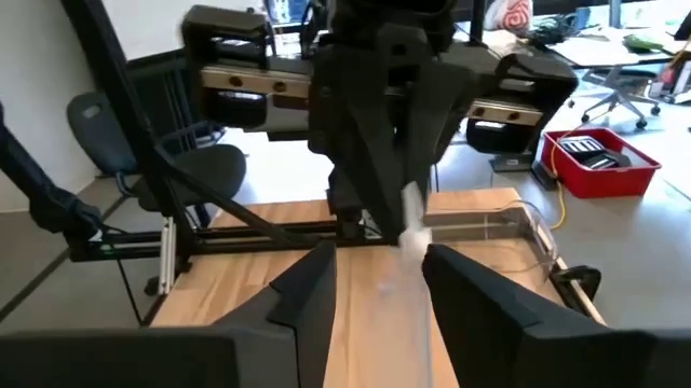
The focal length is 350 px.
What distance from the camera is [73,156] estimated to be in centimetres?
261.7

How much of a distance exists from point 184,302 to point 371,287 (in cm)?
35.7

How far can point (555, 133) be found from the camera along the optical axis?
2.453m

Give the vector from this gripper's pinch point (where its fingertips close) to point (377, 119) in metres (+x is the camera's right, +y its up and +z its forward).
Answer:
(0.000, 0.049, 0.029)

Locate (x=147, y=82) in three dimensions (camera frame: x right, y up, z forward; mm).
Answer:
(-1432, 793, 2422)

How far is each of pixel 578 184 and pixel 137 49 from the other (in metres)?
2.968

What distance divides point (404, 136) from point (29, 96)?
3.147 metres

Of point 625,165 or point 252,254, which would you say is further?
point 625,165

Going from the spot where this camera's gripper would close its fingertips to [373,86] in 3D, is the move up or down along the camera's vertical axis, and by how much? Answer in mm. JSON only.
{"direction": "up", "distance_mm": 63}

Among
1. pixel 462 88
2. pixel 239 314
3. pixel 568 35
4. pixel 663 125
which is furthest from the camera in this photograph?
pixel 663 125

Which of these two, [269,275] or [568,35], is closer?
[269,275]

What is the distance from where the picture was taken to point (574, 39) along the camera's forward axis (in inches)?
86.36

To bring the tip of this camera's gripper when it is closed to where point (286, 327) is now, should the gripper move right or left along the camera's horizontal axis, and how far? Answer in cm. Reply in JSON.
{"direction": "left", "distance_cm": 2.1}

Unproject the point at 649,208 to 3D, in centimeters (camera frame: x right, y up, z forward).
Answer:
(170.4, -7.6, 197.1)

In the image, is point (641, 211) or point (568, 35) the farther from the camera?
point (568, 35)

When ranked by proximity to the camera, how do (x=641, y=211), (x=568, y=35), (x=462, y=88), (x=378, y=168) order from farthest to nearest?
1. (x=568, y=35)
2. (x=641, y=211)
3. (x=462, y=88)
4. (x=378, y=168)

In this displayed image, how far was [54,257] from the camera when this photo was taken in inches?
80.41

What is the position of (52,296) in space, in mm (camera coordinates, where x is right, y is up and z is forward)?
(-1526, -519, 1756)

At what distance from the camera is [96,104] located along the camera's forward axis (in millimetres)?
1330

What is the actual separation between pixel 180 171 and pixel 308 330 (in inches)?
26.74

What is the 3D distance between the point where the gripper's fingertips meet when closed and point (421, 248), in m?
0.016

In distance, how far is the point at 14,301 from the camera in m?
1.758

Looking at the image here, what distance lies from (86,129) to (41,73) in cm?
174.6

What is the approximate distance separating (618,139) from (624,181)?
1.348 feet

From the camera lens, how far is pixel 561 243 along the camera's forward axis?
181.5 cm

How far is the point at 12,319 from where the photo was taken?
65.06 inches

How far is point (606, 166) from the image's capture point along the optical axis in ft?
6.879
